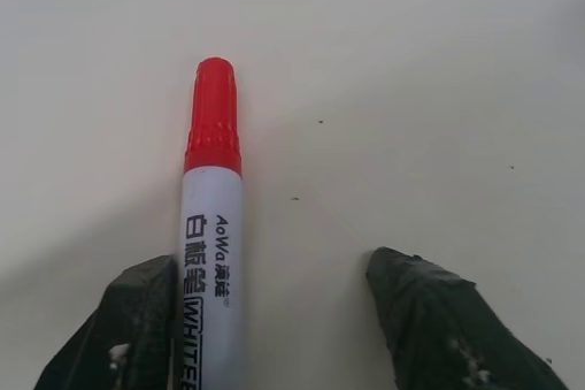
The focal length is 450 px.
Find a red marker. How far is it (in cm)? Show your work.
Pixel: (207, 296)
Opposite edges: (181, 280), (241, 280)
Apparent span = 241 - 181 = 60 px
True span ~ 1.3 cm
Depth = focal length * true span / apparent span = 450 * 1.3 / 60 = 9.8 cm
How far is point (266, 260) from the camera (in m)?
0.11
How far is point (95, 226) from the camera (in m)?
0.12
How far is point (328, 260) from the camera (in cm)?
10.8
